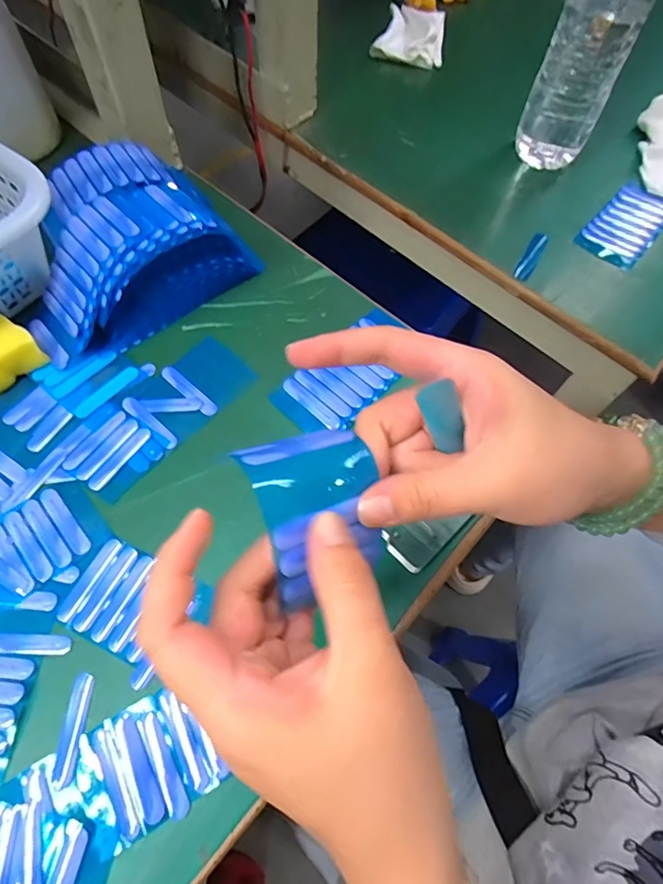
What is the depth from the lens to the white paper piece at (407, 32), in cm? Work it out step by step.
Opposite edges: (369, 49), (442, 61)
Physical size across the view ~ 8.5 cm
Size in pixels = sqrt((442 - 369)**2 + (61 - 49)**2) = 74 px
Focal length ~ 480 px
Depth = focal length * physical size / size in pixels = 480 * 8.5 / 74 = 55.1 cm
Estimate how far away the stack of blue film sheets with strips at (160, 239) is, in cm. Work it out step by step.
Opposite edges: (31, 330), (222, 218)
Physical size across the view ~ 16.5 cm
Size in pixels = sqrt((222 - 31)**2 + (330 - 218)**2) = 221 px
Depth = focal length * physical size / size in pixels = 480 * 16.5 / 221 = 35.8 cm
